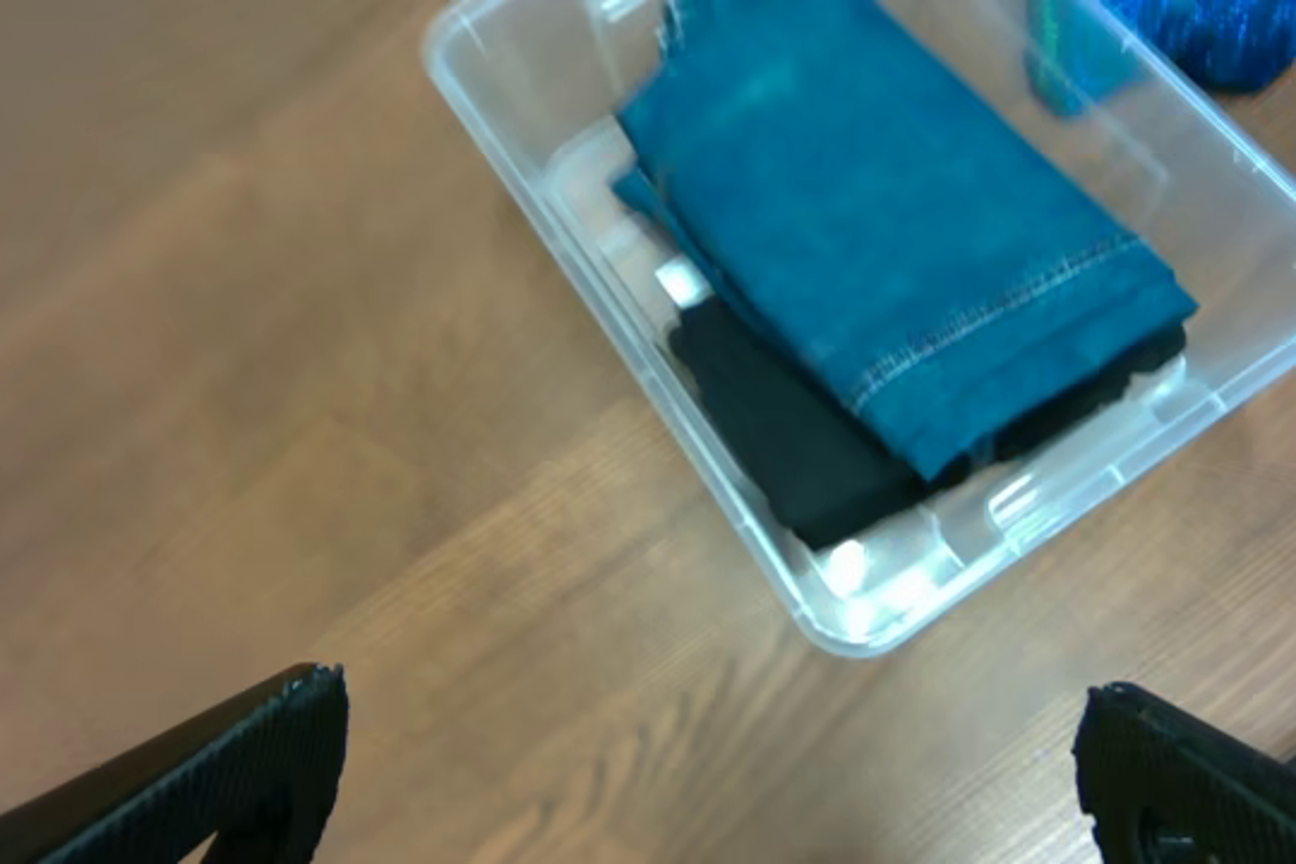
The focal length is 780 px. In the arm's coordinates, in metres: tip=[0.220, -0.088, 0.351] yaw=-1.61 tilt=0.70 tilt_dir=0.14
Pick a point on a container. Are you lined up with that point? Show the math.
Container: pixel (536, 61)
Going straight down, the gripper lands at: (806, 636)
Error right in the picture ≈ -0.147 m
Error up in the picture ≈ 0.320 m
Picture right, in the arm's axes = (cos(yaw), sin(yaw)) = (cos(-1.61), sin(-1.61)) = (-0.039, -0.999)
Picture up, in the arm's axes = (-sin(yaw), cos(yaw)) = (0.999, -0.039)
Move = error right × picture right + error up × picture up = -0.147 × (-0.039, -0.999) + 0.320 × (0.999, -0.039) = (0.325, 0.134) m
Target = tip + move = (0.220, -0.088) + (0.325, 0.134) = (0.545, 0.046) m
Distance to move = √(0.325² + 0.134²) = 0.352 m
Lined up (within 0.02 m)? 0.352 ≥ 0.02, so no
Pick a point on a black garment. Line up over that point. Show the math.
Black garment: pixel (836, 483)
Going straight down, the gripper lands at: (806, 636)
Error right in the picture ≈ 0.018 m
Error up in the picture ≈ 0.077 m
Picture right, in the arm's axes = (cos(yaw), sin(yaw)) = (cos(-1.61), sin(-1.61)) = (-0.039, -0.999)
Picture up, in the arm's axes = (-sin(yaw), cos(yaw)) = (0.999, -0.039)
Move = error right × picture right + error up × picture up = 0.018 × (-0.039, -0.999) + 0.077 × (0.999, -0.039) = (0.076, -0.021) m
Target = tip + move = (0.220, -0.088) + (0.076, -0.021) = (0.296, -0.109) m
Distance to move = √(0.076² + (-0.021)²) = 0.079 m
Lined up before moving (within 0.02 m)? 0.079 ≥ 0.02, so no
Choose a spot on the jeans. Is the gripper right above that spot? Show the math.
Jeans: pixel (946, 284)
Going straight down, the gripper lands at: (806, 636)
Error right in the picture ≈ 0.073 m
Error up in the picture ≈ 0.167 m
Picture right, in the arm's axes = (cos(yaw), sin(yaw)) = (cos(-1.61), sin(-1.61)) = (-0.039, -0.999)
Picture up, in the arm's axes = (-sin(yaw), cos(yaw)) = (0.999, -0.039)
Move = error right × picture right + error up × picture up = 0.073 × (-0.039, -0.999) + 0.167 × (0.999, -0.039) = (0.164, -0.079) m
Target = tip + move = (0.220, -0.088) + (0.164, -0.079) = (0.384, -0.167) m
Distance to move = √(0.164² + (-0.079)²) = 0.182 m
Lined up (within 0.02 m)? 0.182 ≥ 0.02, so no
